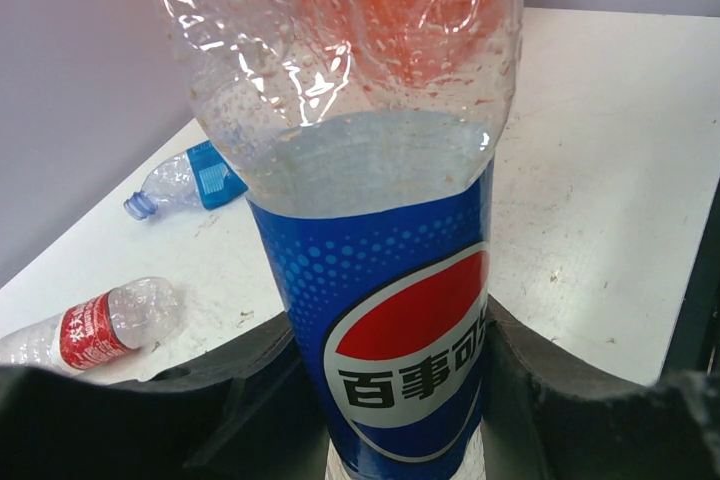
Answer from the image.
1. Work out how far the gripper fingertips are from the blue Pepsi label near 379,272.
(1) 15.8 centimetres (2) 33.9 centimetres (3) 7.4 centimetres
3
